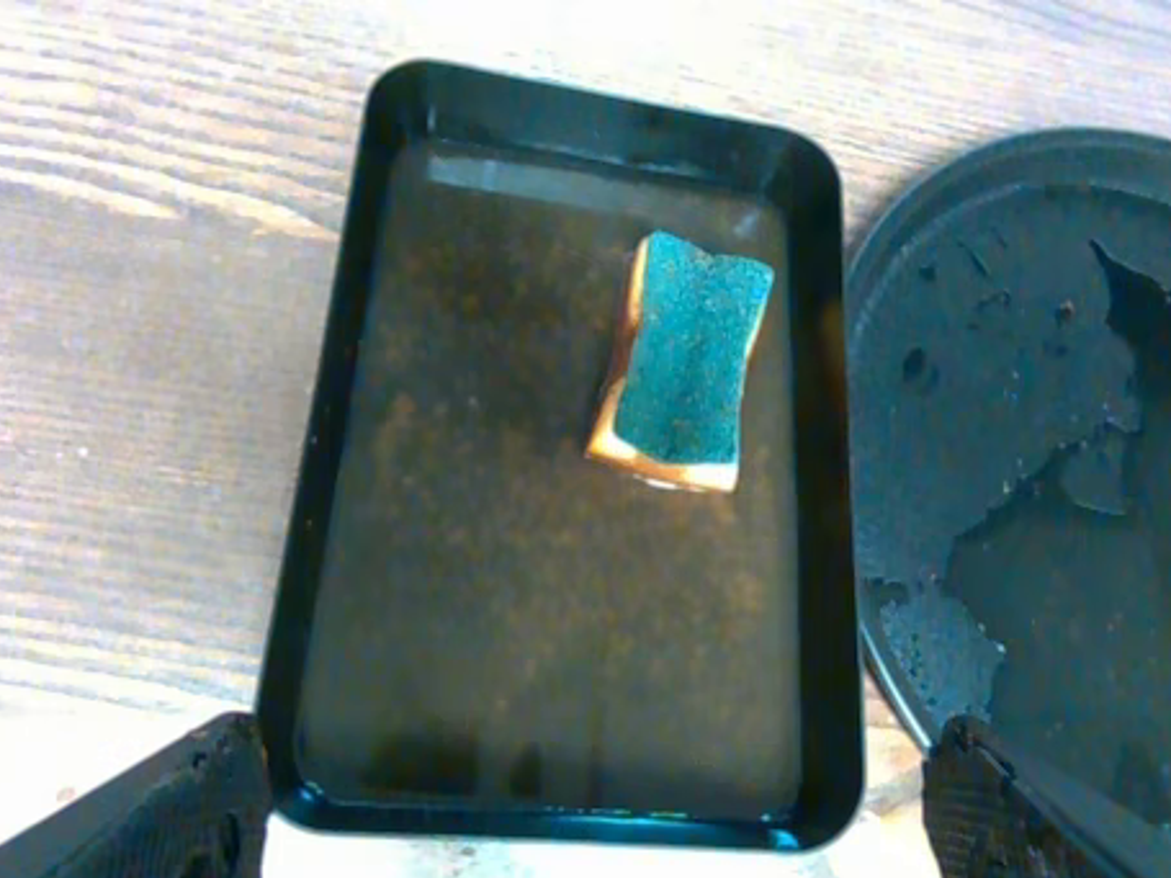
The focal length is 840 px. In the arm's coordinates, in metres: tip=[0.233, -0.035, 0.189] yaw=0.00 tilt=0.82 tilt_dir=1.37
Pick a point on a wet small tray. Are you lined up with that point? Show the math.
Wet small tray: at (567, 670)
Spot straight below the gripper: (469, 759)
Offset right in the image ≈ 0.032 m
Offset up in the image ≈ 0.030 m
Image right, in the arm's axes = (cos(yaw), sin(yaw)) = (cos(0.00), sin(0.00)) = (1.000, 0.000)
Image up, in the arm's axes = (-sin(yaw), cos(yaw)) = (0.000, 1.000)
Move = offset right × image right + offset up × image up = 0.032 × (1.000, 0.000) + 0.030 × (0.000, 1.000) = (0.032, 0.030) m
New position = tip + move = (0.233, -0.035) + (0.032, 0.030) = (0.265, -0.005) m
Length of the move = √(0.032² + 0.030²) = 0.044 m
Lined up (within 0.02 m)? 0.044 ≥ 0.02, so no
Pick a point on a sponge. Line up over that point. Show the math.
Sponge: at (698, 294)
Spot straight below the gripper: (469, 759)
Offset right in the image ≈ 0.075 m
Offset up in the image ≈ 0.168 m
Image right, in the arm's axes = (cos(yaw), sin(yaw)) = (cos(0.00), sin(0.00)) = (1.000, 0.000)
Image up, in the arm's axes = (-sin(yaw), cos(yaw)) = (0.000, 1.000)
Move = offset right × image right + offset up × image up = 0.075 × (1.000, 0.000) + 0.168 × (0.000, 1.000) = (0.075, 0.168) m
New position = tip + move = (0.233, -0.035) + (0.075, 0.168) = (0.308, 0.133) m
Length of the move = √(0.075² + 0.168²) = 0.184 m
Already lined up (within 0.02 m)? 0.184 ≥ 0.02, so no
